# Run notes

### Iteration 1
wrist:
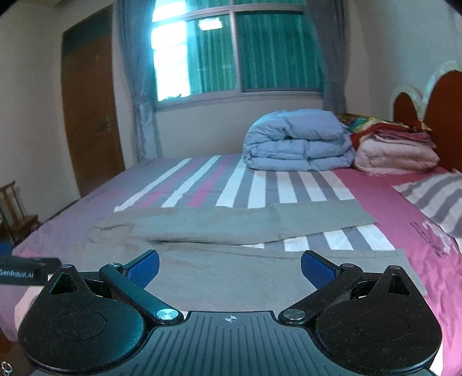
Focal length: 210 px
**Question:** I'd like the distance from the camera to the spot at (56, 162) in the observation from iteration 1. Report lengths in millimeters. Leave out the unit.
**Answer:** 1900

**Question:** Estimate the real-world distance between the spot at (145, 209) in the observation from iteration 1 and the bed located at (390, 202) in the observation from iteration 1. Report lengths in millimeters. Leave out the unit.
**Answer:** 863


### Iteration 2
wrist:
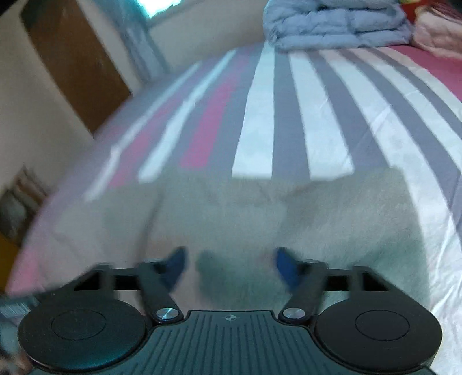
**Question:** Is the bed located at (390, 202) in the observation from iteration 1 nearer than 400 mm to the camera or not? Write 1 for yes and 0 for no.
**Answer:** 0

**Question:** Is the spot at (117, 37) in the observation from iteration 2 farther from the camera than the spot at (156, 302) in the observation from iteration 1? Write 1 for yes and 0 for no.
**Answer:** 1

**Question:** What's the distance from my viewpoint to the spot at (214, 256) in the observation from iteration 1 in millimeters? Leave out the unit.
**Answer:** 461

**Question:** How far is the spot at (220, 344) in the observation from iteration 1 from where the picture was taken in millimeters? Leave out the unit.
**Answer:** 45

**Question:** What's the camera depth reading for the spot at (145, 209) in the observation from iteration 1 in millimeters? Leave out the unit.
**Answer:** 736

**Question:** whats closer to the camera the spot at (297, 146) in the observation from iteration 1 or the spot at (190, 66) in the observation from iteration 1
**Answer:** spot at (297, 146) in the observation from iteration 1

